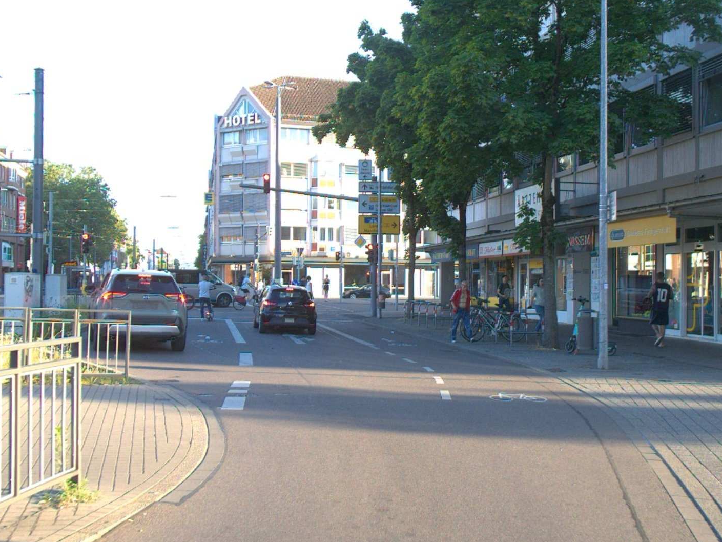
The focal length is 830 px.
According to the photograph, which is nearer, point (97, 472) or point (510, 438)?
point (97, 472)

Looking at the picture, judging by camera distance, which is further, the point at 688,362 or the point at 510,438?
the point at 688,362

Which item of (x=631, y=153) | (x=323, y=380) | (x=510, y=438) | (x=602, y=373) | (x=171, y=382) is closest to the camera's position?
(x=510, y=438)

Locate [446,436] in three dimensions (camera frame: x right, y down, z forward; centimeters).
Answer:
(83, 154, 809)

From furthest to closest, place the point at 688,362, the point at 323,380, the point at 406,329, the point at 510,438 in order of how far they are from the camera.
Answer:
the point at 406,329 → the point at 688,362 → the point at 323,380 → the point at 510,438

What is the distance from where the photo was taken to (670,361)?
16578mm

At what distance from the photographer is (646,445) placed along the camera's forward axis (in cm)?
772

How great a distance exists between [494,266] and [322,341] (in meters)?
16.4

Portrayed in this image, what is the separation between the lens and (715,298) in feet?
66.1

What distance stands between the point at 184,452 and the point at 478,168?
1596 centimetres

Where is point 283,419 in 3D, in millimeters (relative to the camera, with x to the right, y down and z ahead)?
(-826, 1504, 8831)

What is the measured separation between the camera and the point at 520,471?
6570 millimetres

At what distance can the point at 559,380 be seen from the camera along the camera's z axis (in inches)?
517

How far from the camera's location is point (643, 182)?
23694 millimetres

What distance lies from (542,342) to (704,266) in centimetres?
526

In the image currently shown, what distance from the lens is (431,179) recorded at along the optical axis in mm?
25922

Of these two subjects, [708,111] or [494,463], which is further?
[708,111]

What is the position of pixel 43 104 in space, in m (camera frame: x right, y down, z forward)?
(-8.06, -4.02, 21.24)

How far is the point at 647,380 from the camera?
13173 millimetres

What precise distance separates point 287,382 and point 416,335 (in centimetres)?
1324

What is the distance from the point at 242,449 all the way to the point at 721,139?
668 inches

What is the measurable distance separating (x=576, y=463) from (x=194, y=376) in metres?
7.49

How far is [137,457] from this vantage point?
666 cm
